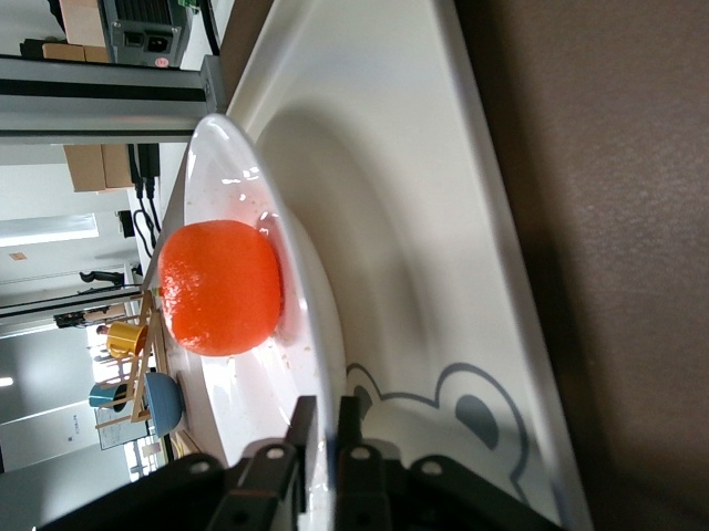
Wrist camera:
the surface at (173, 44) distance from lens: 39 centimeters.
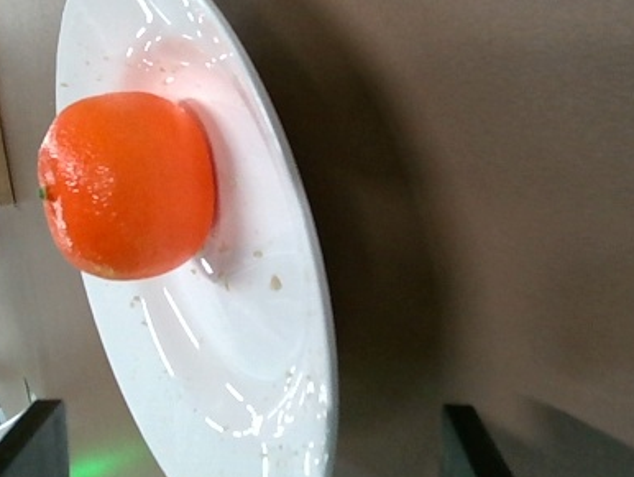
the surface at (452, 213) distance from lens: 16 centimeters.
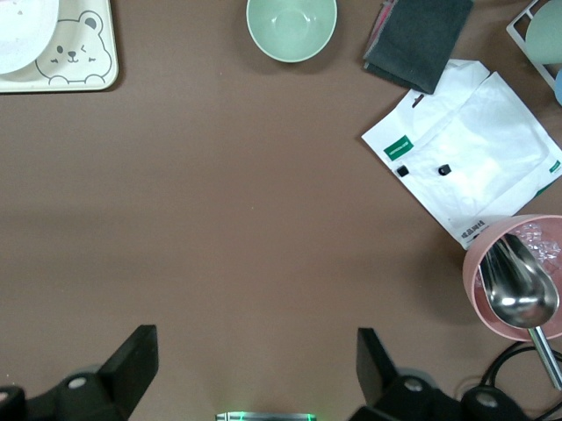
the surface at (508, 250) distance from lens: 52 centimeters.
